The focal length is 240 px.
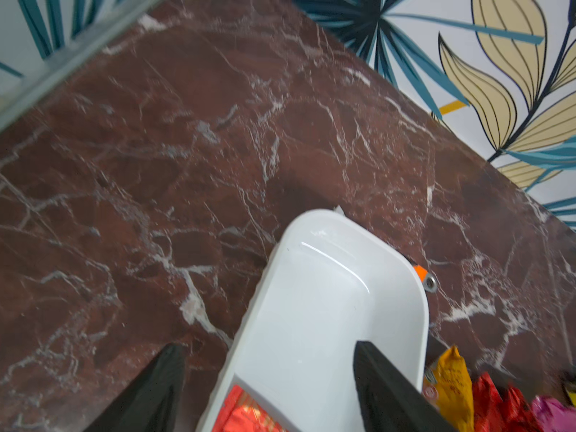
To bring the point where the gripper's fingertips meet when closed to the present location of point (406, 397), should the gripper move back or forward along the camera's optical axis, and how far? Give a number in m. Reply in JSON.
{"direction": "back", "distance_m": 0.026}

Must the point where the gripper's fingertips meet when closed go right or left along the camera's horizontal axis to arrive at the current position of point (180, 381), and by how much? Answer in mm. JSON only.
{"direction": "left", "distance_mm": 35}

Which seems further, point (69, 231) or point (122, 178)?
point (122, 178)

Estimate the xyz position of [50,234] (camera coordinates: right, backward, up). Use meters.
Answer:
(-0.203, -0.189, -0.015)

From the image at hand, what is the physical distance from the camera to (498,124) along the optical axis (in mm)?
478

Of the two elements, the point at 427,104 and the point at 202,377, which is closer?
the point at 202,377

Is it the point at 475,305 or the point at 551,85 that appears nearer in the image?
the point at 475,305

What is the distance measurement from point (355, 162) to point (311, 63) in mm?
163

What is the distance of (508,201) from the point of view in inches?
19.34

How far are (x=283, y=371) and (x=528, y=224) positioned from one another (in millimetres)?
538

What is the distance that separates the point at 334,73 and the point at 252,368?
15.85 inches

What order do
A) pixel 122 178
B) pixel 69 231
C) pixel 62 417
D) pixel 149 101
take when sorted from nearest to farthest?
1. pixel 62 417
2. pixel 69 231
3. pixel 122 178
4. pixel 149 101

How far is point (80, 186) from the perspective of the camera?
0.208 meters

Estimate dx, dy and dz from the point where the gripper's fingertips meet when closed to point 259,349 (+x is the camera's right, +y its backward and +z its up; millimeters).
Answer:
(-20, -138, -71)

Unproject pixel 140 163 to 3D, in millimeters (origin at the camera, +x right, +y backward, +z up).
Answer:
(-152, -235, 50)

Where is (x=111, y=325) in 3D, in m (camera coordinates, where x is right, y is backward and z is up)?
(-0.149, -0.190, -0.086)

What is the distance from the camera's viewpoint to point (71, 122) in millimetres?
219

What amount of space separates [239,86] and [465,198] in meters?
0.407

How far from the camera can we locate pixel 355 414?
25.3 cm

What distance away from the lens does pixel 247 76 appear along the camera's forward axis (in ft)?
1.065

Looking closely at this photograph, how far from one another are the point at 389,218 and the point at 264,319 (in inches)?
8.74

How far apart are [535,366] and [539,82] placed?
15.91 inches

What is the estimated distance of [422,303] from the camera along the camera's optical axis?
0.257 m

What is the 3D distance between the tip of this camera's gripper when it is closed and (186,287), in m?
0.156

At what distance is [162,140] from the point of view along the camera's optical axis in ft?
0.827

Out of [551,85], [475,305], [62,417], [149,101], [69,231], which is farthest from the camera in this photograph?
[551,85]

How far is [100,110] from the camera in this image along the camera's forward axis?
23.3 centimetres
